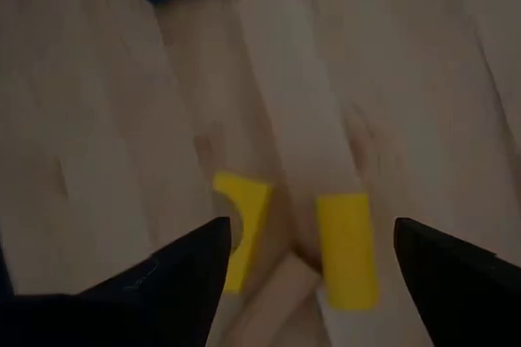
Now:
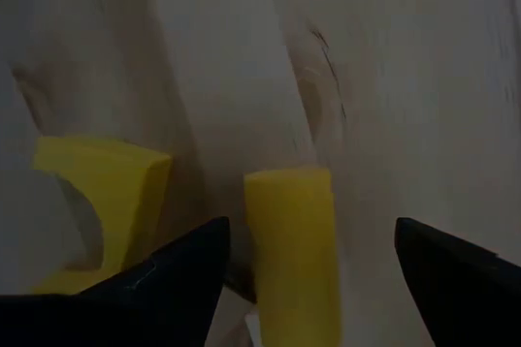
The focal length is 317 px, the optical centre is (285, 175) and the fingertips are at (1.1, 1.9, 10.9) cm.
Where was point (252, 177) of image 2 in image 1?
[320, 198]
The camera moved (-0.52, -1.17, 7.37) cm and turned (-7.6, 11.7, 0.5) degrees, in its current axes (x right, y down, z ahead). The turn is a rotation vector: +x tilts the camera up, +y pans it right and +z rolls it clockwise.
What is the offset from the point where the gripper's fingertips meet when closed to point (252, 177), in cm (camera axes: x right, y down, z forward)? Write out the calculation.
Same point in image 1: (320, 198)
Lens distortion: small
With the camera's turn undone = (320, 198) rotated by (7.6, -11.7, -0.5) degrees = (255, 156)
Disparity in y = 156 - 177 = -21 px
Pixels from centre = 156 - 175 = -19 px
Depth = (focal length × move down - pixels from centre × move ahead) / disparity = (317 × (-1.17) - (-19) × 7.37) / (-21) = (-370.89 - (-140.03)) / (-21) = -230.86 / (-21) = 11.0 cm
Right of the camera = (x - centre x) × depth / focal length = (252 - 285) × 11.0 / 317 = -1.1 cm
Down from the camera = (y - centre y) × depth / focal length = (177 - 175) × 11.0 / 317 = 0.1 cm
Offset = (right, down, depth) - fingertips = (-1.1, 0.1, 11.0) - (1.1, 1.9, 10.9) = (-2.2, -1.8, 0.1) cm
Would closing now pinch that exact spot? maybe
